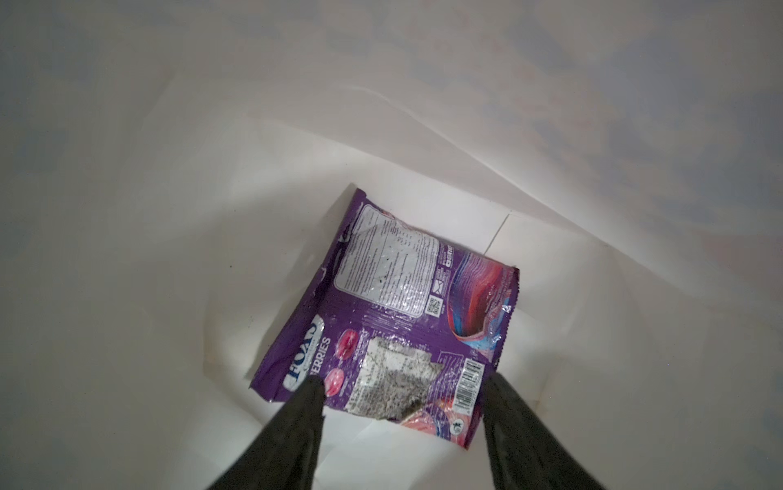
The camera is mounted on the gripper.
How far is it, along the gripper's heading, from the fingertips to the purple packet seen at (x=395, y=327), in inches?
3.7 in
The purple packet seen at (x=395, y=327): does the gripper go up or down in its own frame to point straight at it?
down
